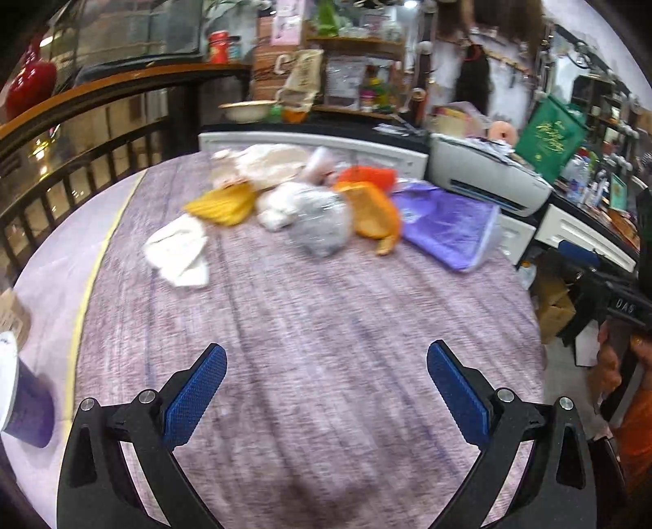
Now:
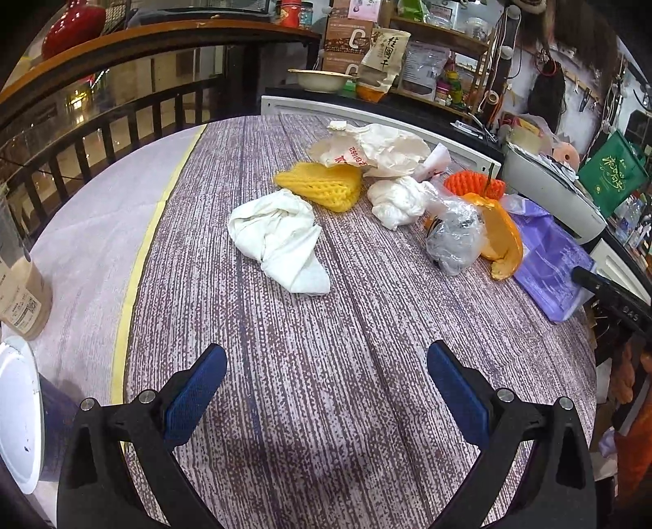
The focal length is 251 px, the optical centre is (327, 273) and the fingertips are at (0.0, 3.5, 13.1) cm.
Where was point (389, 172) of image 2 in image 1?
[267, 183]
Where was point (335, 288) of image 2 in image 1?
[217, 282]
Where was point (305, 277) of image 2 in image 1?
[188, 275]
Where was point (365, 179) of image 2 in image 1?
[254, 193]
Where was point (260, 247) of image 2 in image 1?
[162, 259]
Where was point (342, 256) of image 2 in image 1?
[227, 258]
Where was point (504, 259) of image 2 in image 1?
[391, 234]
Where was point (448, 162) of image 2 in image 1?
[332, 161]
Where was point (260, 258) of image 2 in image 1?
[160, 267]
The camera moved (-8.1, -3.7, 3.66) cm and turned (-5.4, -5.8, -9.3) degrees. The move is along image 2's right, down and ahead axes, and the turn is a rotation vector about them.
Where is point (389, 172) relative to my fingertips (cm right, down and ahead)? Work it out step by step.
Match in image 1: (267, 183)
Lens distortion: too large to triangulate
Depth ≈ 21.5 cm
Right of the camera ≈ 5.8 cm
Down from the camera ≈ -9.4 cm
Offset = (right, down, depth) − fingertips = (5.8, -9.4, 21.5) − (0.0, 3.5, 13.1) = (5.8, -12.9, 8.4) cm
Between the fingers? no
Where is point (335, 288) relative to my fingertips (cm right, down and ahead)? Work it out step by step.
Match in image 1: (217, 282)
Lens distortion: too large to triangulate
Depth ≈ 17.9 cm
Right of the camera = (x − centre x) × depth / focal length = (335 − 327) × 17.9 / 251 = 0.6 cm
Down from the camera = (y − centre y) × depth / focal length = (288 − 273) × 17.9 / 251 = 1.1 cm
Offset = (right, down, depth) − fingertips = (0.6, 1.1, 17.9) − (0.0, 3.5, 13.1) = (0.6, -2.4, 4.8) cm
Between the fingers? no
